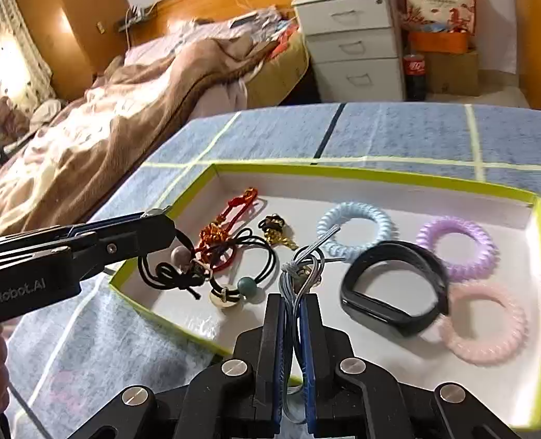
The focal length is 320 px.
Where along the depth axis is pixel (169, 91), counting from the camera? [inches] ~32.5 inches.
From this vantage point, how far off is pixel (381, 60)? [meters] ~1.149 meters.
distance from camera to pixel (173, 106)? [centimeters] ~75.0 centimeters.
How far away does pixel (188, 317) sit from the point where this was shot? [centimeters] ~21.4 centimeters.
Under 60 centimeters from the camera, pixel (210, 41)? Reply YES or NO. NO.
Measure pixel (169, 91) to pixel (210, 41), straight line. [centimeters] ~39.4 centimeters.
